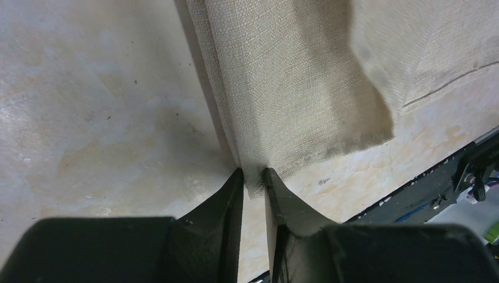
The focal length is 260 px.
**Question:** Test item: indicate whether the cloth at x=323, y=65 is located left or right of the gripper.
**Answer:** right

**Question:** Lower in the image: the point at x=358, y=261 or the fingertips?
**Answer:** the point at x=358, y=261

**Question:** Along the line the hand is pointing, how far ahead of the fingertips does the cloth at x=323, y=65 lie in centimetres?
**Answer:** 4.0 cm

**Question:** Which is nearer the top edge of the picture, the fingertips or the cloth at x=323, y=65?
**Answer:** the cloth at x=323, y=65

